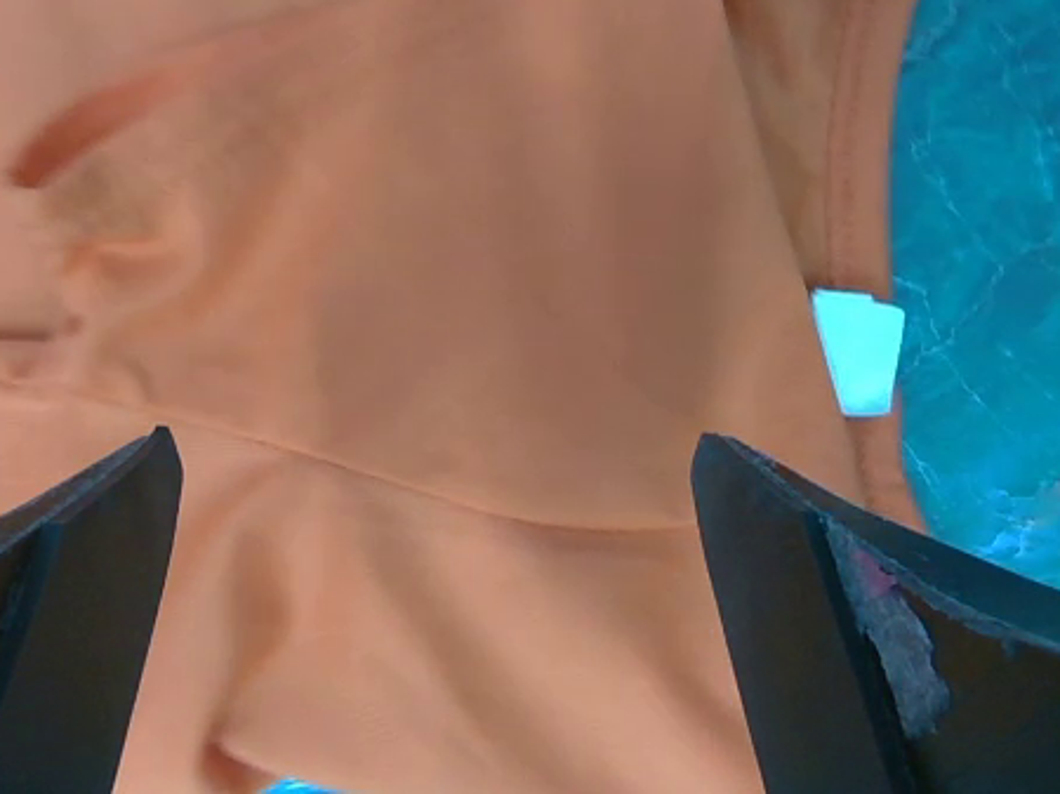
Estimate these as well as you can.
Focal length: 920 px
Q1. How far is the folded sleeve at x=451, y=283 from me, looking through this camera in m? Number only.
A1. 0.209

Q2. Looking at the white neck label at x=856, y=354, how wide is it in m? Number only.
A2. 0.016

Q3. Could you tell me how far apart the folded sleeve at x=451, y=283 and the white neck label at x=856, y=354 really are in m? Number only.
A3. 0.090

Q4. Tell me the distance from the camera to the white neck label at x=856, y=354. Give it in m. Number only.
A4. 0.201

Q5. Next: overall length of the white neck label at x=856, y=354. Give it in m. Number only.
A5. 0.028

